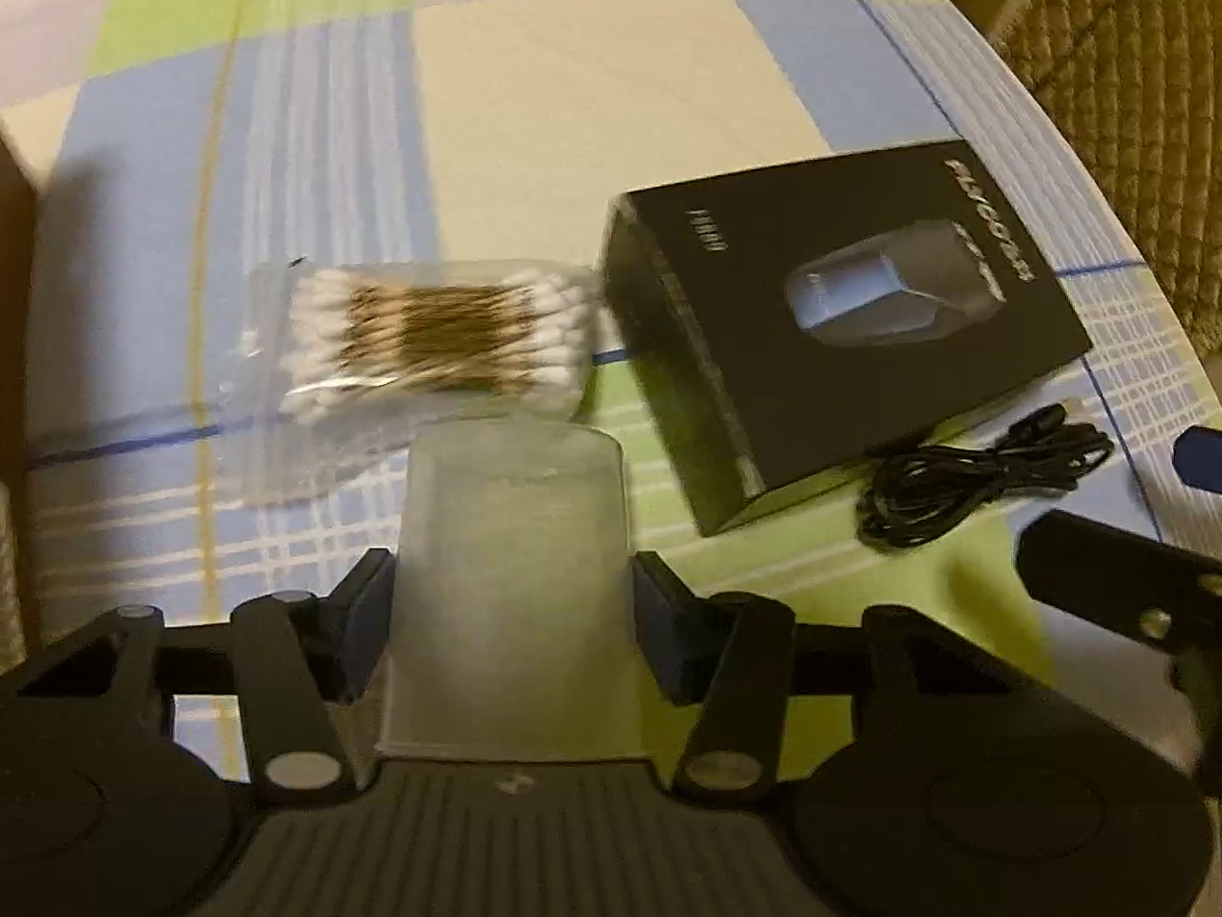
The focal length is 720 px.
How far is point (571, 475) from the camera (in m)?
0.143
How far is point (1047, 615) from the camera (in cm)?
16.2
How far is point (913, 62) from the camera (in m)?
0.268
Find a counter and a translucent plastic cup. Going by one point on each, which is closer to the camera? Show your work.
Counter: at (592, 70), depth ≈ 24.8 cm
Translucent plastic cup: at (510, 551), depth ≈ 13.1 cm
Compare the depths: 13.1 < 24.8
Closer: translucent plastic cup
